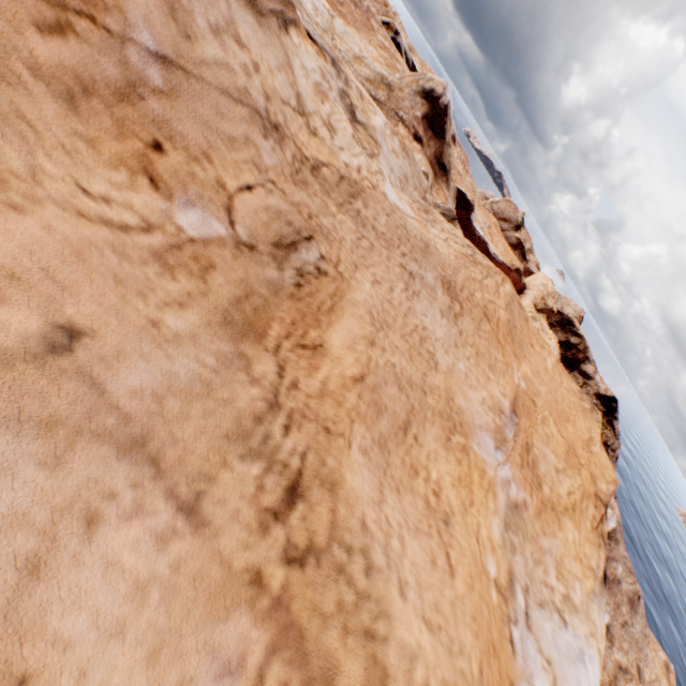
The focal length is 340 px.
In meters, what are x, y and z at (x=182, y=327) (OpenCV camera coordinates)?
(-1.69, -0.16, 3.61)

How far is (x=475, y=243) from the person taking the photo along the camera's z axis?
31703 millimetres

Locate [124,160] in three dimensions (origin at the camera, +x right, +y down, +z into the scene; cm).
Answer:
(-234, -196, 367)

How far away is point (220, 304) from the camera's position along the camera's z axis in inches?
163

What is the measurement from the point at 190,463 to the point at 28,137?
3040 mm

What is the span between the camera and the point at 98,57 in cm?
354

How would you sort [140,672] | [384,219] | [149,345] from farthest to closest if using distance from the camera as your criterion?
[384,219], [149,345], [140,672]

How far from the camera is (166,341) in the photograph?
3.37 m

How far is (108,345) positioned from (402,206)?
313 inches

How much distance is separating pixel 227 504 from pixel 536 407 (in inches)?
309

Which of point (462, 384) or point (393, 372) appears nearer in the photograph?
point (393, 372)

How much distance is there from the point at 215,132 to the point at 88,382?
12.6 feet

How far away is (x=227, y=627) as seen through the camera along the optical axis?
8.75ft

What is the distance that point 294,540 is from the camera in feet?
10.7

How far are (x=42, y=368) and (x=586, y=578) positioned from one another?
31.6 feet

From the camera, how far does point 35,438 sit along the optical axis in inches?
84.3

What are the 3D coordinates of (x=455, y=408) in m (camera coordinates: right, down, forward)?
(2.19, 1.29, 6.70)

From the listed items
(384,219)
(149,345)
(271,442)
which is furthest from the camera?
(384,219)

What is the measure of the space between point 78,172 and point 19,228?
1.01 meters

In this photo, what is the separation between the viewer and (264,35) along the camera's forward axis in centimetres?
592

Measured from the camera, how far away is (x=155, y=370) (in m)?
3.14

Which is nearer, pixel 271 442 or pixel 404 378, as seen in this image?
pixel 271 442

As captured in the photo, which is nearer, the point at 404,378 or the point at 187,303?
the point at 187,303
